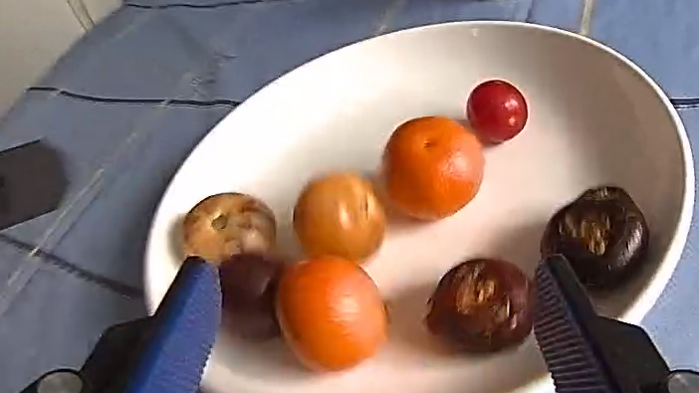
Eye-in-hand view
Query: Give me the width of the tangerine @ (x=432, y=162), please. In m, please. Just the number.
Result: 0.044
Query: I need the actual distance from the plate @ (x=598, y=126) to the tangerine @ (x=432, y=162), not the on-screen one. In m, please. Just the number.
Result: 0.090
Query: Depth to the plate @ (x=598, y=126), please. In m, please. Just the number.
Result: 0.288
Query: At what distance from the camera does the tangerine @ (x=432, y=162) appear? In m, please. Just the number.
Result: 0.263
